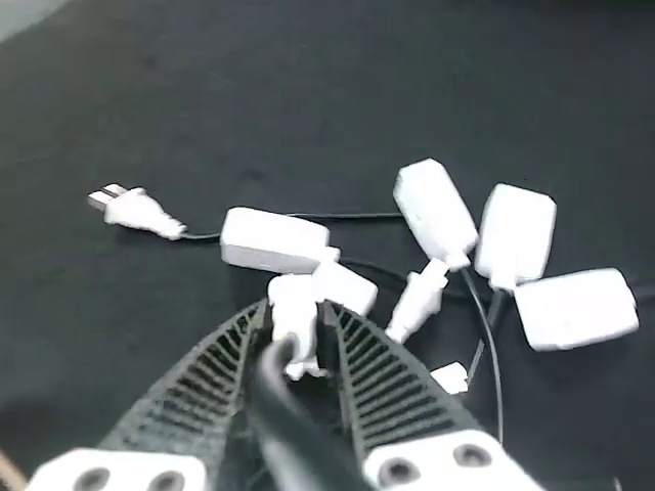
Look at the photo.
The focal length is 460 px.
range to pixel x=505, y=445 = 19.8 cm
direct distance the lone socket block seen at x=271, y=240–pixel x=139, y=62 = 19.4 cm
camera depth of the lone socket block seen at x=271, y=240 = 22.2 cm
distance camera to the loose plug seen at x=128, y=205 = 25.1 cm
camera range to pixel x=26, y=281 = 24.5 cm
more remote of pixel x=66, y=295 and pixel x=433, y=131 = pixel x=433, y=131
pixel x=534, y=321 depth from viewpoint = 20.8 cm
